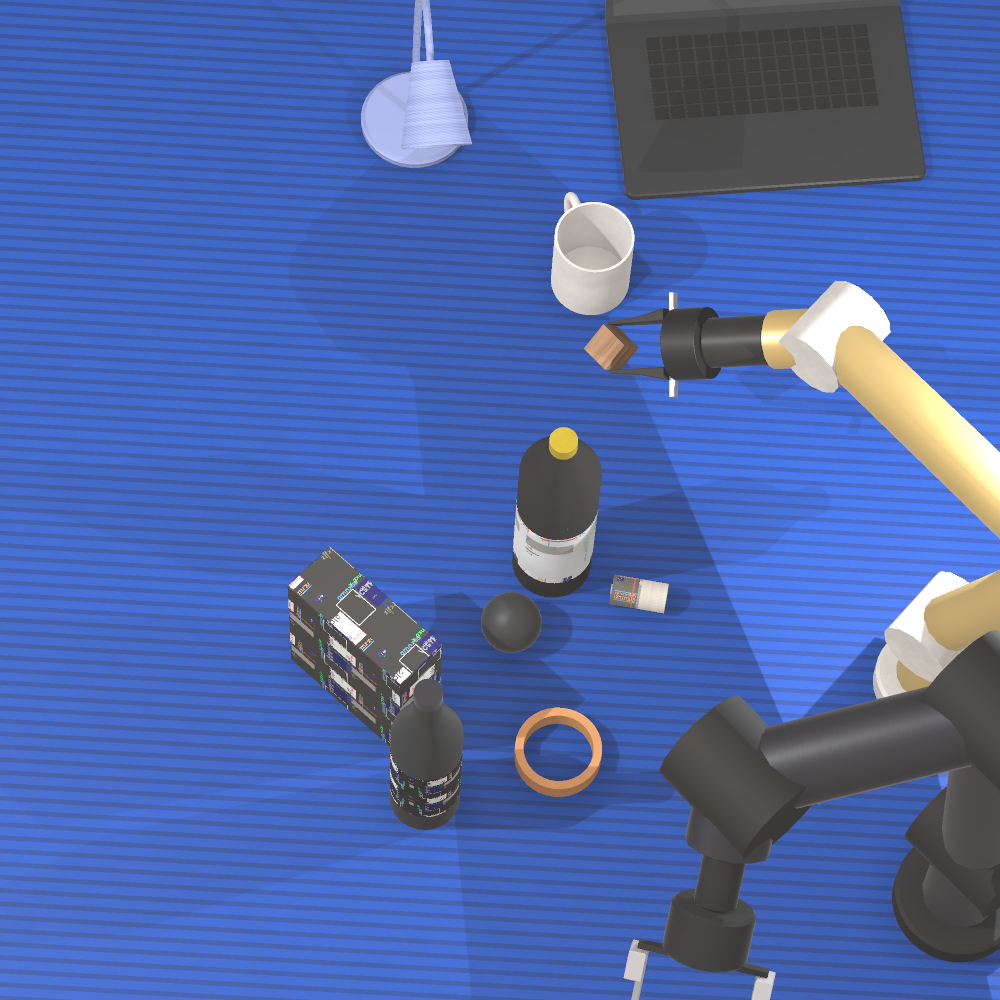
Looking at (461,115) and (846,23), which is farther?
(846,23)

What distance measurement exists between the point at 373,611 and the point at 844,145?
2.914 ft

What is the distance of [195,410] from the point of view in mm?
4490

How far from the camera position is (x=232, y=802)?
4.29m

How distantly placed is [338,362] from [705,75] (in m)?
0.57

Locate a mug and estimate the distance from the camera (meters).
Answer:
(591, 256), 4.582 meters

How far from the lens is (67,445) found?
14.654 ft

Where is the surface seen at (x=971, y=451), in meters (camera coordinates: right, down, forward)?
(0.472, -0.049, 3.990)

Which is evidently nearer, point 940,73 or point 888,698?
point 888,698

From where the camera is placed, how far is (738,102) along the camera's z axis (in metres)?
4.66

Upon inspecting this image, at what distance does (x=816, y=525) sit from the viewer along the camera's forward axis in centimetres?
445.2

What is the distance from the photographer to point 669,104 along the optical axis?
15.292 feet

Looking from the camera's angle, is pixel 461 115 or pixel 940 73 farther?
pixel 940 73

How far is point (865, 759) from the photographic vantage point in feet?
12.00

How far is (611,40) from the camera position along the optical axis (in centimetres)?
469.5

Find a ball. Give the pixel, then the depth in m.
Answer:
[511, 622], 4.322 m

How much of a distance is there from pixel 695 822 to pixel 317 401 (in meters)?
0.96

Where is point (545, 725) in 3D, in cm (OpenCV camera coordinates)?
(5.0, 24.6, 434.2)

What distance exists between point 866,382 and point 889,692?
410 mm
